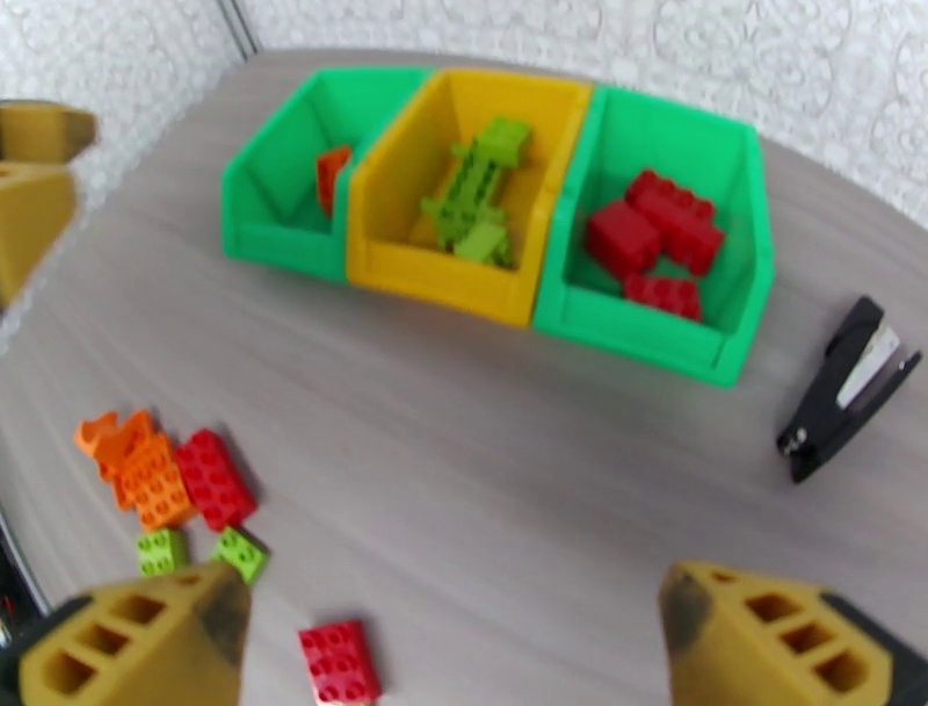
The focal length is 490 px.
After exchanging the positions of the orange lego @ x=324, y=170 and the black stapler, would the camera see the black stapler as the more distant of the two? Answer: yes
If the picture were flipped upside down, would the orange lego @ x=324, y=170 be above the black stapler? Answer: no
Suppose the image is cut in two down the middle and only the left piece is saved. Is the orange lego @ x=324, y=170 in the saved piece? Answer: yes
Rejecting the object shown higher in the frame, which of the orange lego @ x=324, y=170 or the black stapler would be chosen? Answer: the black stapler
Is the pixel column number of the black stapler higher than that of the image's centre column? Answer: yes
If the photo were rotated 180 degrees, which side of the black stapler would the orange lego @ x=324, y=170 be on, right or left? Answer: right
